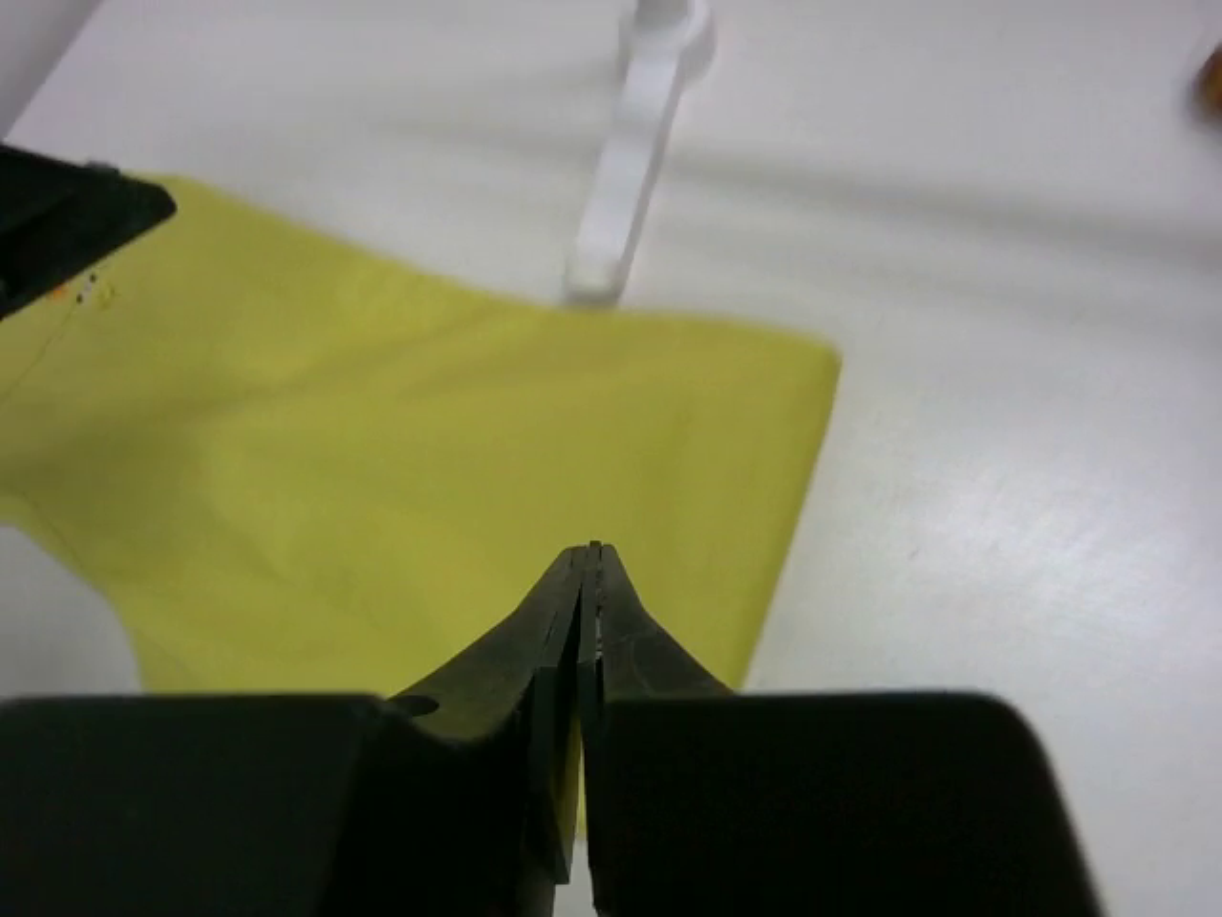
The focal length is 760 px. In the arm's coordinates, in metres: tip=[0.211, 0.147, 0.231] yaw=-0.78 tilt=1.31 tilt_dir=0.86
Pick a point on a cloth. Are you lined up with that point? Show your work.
Cloth: at (382, 459)
Where the gripper would land, going straight down: (722, 696)
Offset right in the image ~ -0.177 m
Offset up in the image ~ 0.130 m
Image right, in the arm's axes = (cos(yaw), sin(yaw)) = (cos(-0.78), sin(-0.78)) = (0.711, -0.703)
Image up, in the arm's axes = (-sin(yaw), cos(yaw)) = (0.703, 0.711)
Move = offset right * image right + offset up * image up = -0.177 * (0.711, -0.703) + 0.130 * (0.703, 0.711) = (-0.034, 0.217) m
Target = tip + move = (0.211, 0.147) + (-0.034, 0.217) = (0.177, 0.364) m
Distance to move = sqrt((-0.034)**2 + 0.217**2) = 0.220 m
Lined up (within 0.02 m)? 0.220 >= 0.02, so no
